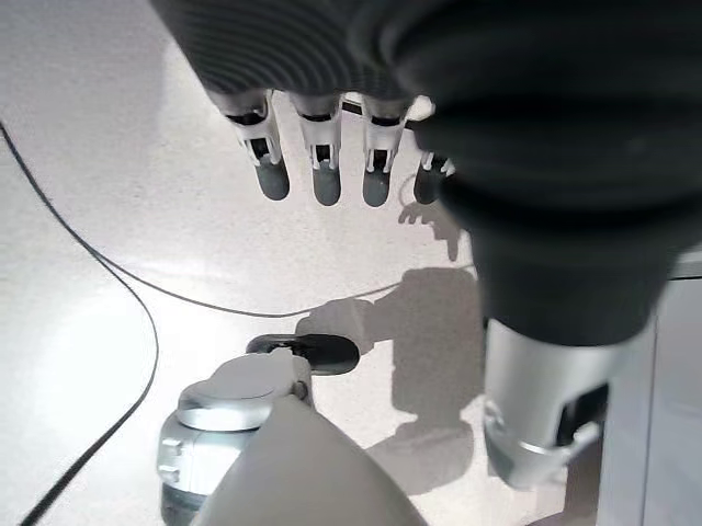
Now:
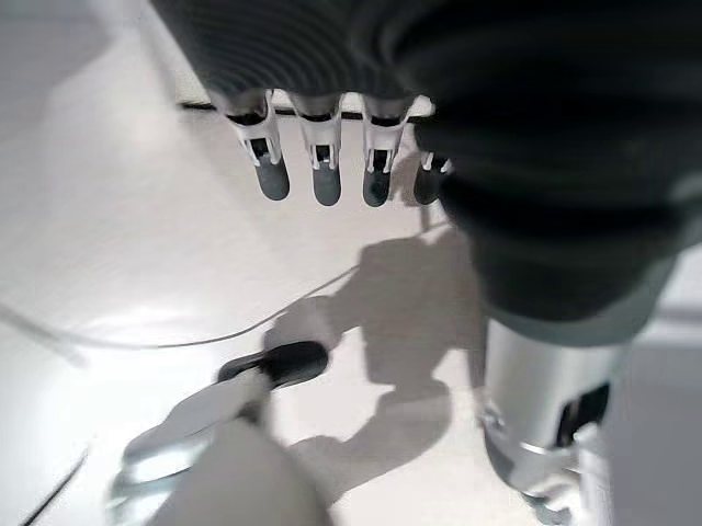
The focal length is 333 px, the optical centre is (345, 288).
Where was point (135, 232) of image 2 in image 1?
[213, 192]
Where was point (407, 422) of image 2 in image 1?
[421, 446]
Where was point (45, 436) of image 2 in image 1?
[84, 357]
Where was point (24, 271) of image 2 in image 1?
[108, 201]
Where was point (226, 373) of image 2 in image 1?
[259, 344]
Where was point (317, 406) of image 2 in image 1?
[336, 402]
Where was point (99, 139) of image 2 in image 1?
[204, 99]
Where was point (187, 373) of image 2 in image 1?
[224, 334]
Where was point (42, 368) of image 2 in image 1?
[99, 294]
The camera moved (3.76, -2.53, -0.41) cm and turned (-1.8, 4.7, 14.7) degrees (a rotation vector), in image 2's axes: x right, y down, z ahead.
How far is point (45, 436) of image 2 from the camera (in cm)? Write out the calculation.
Match in image 1: (84, 357)
Lens distortion: small
With the camera's turn undone = (84, 357) rotated by (1.8, -4.7, -14.7) degrees = (67, 422)
Disparity in x = 67 - 45 = 22 px
Pixels from centre = 67 - 345 = -278 px
Depth = (focal length * move right - pixels from centre * move ahead) / disparity = (333 * 3.76 - (-278) * (-0.41)) / 22 = (1252.08 - 113.98) / 22 = 1138.1 / 22 = 51.7 cm
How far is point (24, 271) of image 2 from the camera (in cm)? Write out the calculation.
Match in image 1: (108, 201)
Lens distortion: small
With the camera's turn undone = (108, 201) rotated by (1.8, -4.7, -14.7) degrees = (45, 255)
Disparity in x = 45 - 24 = 21 px
Pixels from centre = 45 - 345 = -300 px
Depth = (focal length * move right - pixels from centre * move ahead) / disparity = (333 * 3.76 - (-300) * (-0.41)) / 21 = (1252.08 - 123) / 21 = 1129.08 / 21 = 53.8 cm
